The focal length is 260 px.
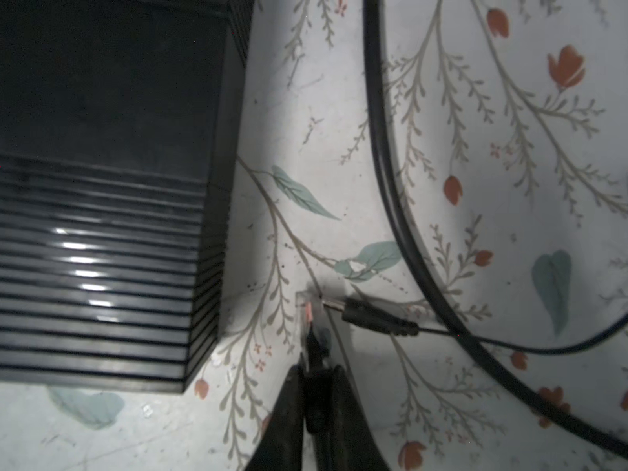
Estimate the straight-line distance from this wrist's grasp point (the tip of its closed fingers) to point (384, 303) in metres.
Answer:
0.036

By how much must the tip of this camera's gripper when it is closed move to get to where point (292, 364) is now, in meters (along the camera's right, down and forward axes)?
(-0.008, -0.004, 0.003)

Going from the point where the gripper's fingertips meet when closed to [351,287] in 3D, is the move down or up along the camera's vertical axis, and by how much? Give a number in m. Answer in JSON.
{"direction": "up", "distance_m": 0.030}

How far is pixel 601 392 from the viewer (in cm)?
11.0

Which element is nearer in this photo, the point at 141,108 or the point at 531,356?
the point at 141,108

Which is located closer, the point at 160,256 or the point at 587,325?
the point at 160,256

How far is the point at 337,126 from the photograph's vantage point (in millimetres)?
95

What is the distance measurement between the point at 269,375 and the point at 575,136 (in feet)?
0.484

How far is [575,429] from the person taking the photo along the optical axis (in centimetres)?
10.6

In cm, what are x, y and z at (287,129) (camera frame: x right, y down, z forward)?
(-0.9, -3.5, 9.4)

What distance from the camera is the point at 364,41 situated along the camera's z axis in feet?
0.302

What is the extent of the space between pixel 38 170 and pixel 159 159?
2.7 centimetres

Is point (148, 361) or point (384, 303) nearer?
point (148, 361)

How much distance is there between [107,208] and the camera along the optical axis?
6.5 centimetres

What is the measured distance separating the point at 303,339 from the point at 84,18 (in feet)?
0.337

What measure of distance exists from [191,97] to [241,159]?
0.029m

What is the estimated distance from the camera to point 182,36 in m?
0.064

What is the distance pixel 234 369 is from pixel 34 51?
99mm

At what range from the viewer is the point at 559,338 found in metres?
0.107

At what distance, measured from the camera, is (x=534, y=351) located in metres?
0.106

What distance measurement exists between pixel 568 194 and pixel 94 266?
16.1 cm

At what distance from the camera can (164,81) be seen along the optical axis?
0.212 ft

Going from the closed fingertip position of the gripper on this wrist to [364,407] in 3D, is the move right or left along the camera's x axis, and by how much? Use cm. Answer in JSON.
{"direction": "right", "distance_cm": 1.9}

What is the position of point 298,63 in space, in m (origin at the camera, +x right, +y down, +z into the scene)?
(-0.005, -0.057, 0.093)

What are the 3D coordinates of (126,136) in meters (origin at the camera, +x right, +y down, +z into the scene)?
(-0.045, -0.023, 0.064)
